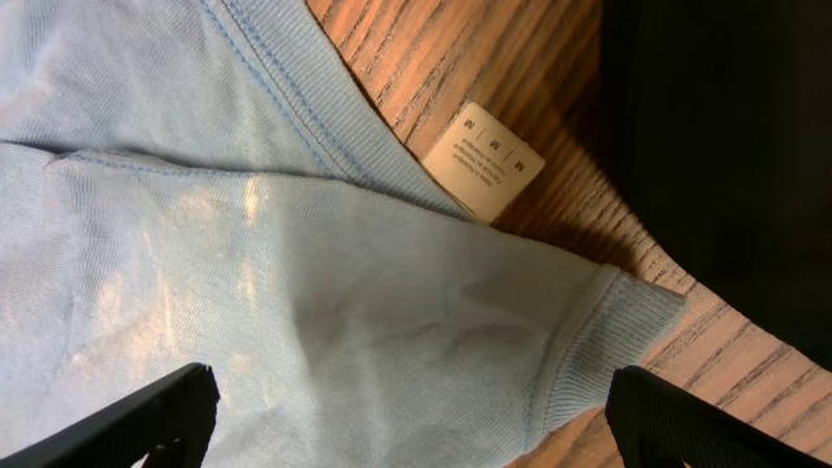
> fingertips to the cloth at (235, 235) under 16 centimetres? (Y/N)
Y.
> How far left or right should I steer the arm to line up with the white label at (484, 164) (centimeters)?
1.9 centimetres right.
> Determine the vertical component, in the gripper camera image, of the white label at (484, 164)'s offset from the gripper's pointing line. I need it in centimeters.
4.0 centimetres up.
